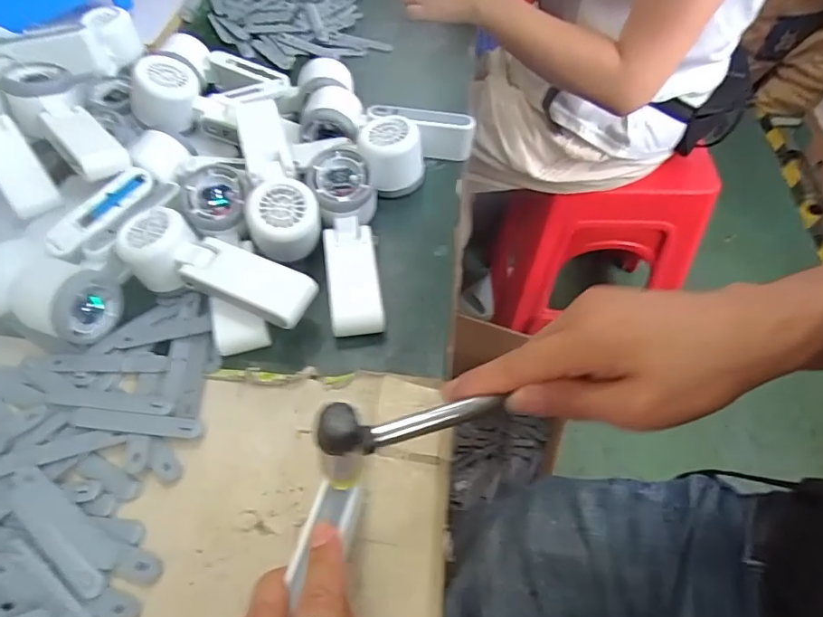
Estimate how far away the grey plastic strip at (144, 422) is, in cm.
36.6
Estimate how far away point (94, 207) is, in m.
0.423
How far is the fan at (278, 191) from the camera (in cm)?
45.2
